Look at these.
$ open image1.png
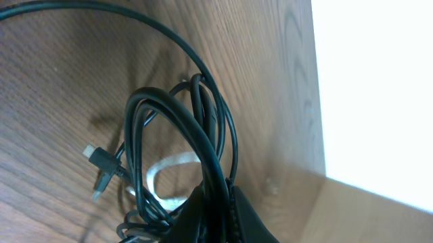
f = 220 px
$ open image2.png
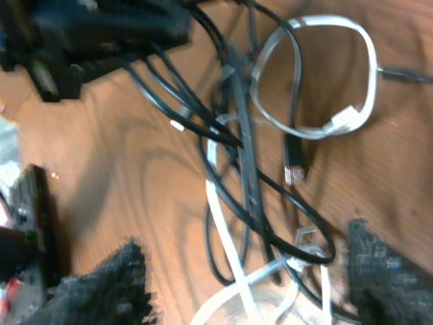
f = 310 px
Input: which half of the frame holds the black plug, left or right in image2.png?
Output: right
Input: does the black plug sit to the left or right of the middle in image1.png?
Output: left
